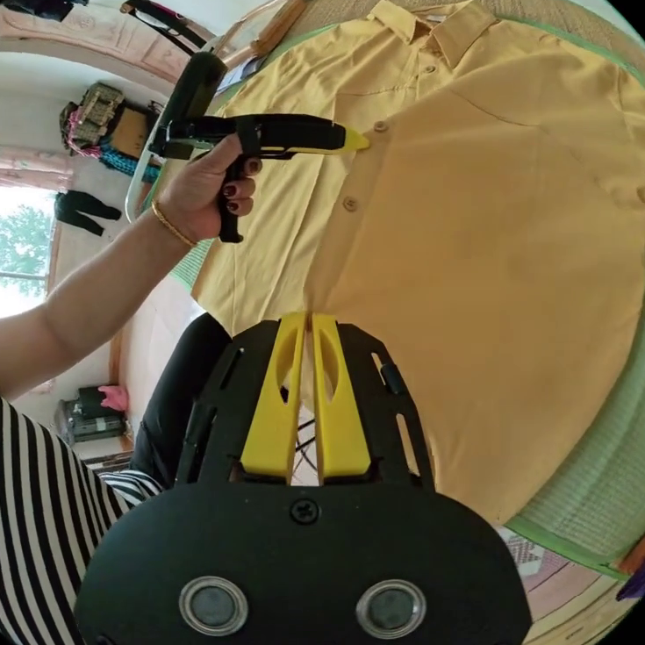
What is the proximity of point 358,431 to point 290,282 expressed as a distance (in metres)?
0.28

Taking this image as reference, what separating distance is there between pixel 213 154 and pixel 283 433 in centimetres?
21.1

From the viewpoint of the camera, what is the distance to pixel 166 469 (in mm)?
293

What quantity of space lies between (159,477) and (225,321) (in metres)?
0.28

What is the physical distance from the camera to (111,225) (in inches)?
84.26

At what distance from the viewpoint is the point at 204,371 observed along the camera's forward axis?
0.38m

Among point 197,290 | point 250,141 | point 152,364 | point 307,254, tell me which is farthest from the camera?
point 152,364

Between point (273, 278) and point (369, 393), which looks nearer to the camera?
point (369, 393)

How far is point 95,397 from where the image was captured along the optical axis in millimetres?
2481

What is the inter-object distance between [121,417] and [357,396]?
14.211 feet

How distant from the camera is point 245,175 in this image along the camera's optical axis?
0.19 m

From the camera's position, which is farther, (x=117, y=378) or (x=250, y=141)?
(x=117, y=378)

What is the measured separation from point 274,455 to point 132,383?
355.4 centimetres

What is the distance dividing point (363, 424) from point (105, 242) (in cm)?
349.7

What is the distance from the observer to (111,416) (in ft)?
8.79

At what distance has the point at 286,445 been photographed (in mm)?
63

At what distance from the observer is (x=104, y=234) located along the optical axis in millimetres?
2133

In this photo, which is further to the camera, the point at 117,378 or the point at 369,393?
the point at 117,378

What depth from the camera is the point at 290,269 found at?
335 mm

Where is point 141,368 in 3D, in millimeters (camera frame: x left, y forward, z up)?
(2067, 2333, -529)

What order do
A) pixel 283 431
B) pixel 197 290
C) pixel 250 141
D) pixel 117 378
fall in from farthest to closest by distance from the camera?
pixel 117 378 → pixel 197 290 → pixel 250 141 → pixel 283 431

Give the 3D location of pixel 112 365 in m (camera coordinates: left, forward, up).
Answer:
(3.025, 2.740, -0.632)

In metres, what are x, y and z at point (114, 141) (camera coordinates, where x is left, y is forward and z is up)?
(1.761, 1.284, 1.572)
